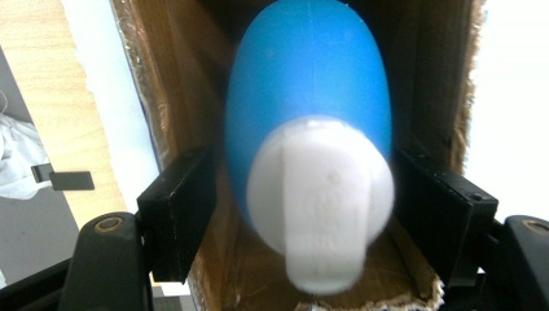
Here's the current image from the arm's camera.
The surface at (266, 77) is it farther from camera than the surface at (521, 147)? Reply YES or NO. NO
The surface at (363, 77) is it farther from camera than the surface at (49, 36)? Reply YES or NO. NO
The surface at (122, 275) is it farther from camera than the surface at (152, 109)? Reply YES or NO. NO
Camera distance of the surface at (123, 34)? Approximately 3.1 in.
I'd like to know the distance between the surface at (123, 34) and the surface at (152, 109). It comes to 0.9 in.
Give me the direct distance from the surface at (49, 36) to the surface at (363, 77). Just about 11.7 in.
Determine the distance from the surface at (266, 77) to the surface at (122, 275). Straight line: 2.0 in.
